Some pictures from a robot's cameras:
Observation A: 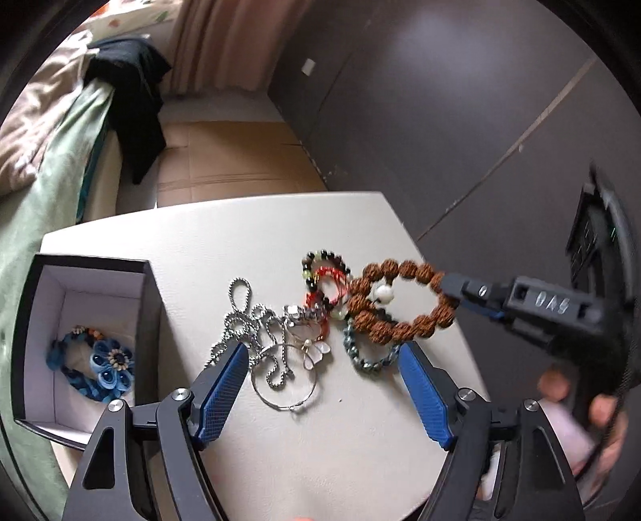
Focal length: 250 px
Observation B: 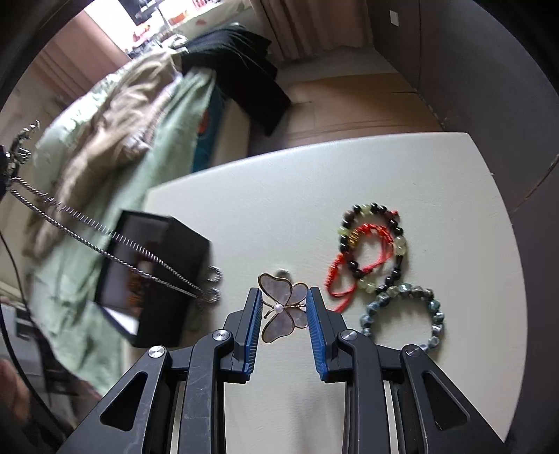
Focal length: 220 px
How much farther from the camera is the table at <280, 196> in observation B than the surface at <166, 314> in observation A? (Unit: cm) 4.0
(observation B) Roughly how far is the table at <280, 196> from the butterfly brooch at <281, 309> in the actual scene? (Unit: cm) 11.5
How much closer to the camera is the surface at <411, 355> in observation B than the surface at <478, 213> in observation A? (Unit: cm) 46.0
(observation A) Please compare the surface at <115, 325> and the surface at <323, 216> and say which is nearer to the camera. surface at <115, 325>
